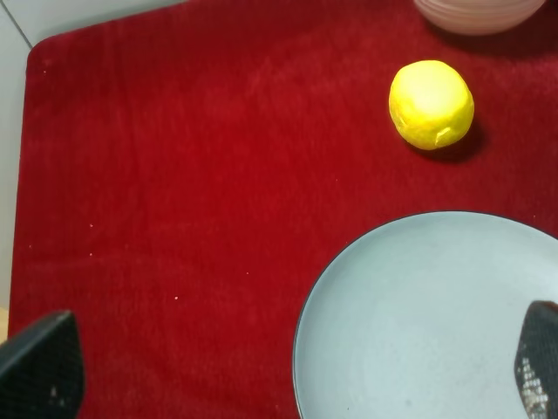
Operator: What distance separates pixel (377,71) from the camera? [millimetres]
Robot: Depth: 542 millimetres.
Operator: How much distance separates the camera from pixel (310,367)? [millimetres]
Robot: About 373 millimetres.
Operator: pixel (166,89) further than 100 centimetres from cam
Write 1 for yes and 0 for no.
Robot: 0
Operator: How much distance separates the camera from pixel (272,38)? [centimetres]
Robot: I'd estimate 58.3 centimetres.
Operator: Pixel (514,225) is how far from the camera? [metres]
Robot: It's roughly 0.400 metres from the lens.
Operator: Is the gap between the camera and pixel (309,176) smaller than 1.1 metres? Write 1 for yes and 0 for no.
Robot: 1
